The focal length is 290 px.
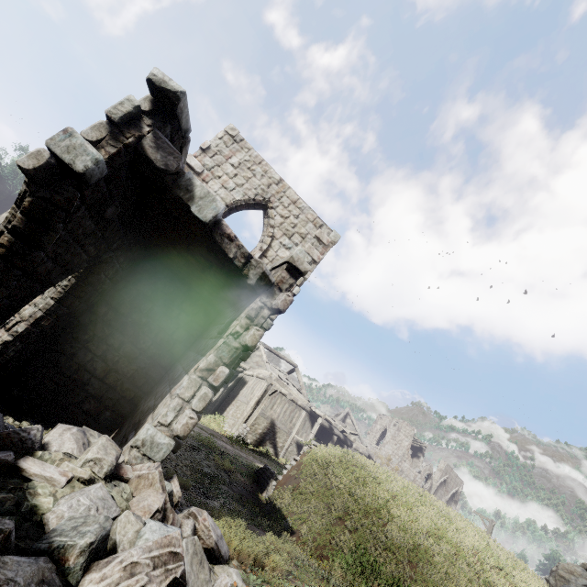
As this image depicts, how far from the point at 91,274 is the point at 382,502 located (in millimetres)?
10049

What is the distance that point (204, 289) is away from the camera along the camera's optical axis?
8.34 m

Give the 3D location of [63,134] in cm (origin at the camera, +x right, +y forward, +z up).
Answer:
(-270, 346, 187)

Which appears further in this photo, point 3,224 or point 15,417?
point 15,417

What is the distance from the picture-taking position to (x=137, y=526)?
255 cm

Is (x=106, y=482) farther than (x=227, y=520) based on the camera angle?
No

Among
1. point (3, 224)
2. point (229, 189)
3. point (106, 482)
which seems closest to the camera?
point (106, 482)

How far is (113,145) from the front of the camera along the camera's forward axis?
151 inches

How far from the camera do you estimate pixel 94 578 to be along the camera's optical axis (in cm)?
192

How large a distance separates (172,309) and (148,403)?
325 cm

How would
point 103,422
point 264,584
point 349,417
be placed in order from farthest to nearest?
point 349,417
point 103,422
point 264,584

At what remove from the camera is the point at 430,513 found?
877 cm

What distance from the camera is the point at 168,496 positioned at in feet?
12.5

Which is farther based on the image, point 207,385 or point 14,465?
point 207,385

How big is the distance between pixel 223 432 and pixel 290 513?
12.6 m

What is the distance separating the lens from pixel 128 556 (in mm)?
2020

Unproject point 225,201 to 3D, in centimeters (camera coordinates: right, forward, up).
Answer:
(-243, 1045, 328)

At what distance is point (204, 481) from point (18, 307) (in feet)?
28.7

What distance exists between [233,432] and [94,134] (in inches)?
888

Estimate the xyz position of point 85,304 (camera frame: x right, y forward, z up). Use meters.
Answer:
(-5.49, 7.76, -0.30)

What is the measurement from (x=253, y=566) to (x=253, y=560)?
0.34 feet

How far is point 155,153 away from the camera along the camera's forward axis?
13.5ft

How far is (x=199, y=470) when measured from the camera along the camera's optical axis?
11.4m
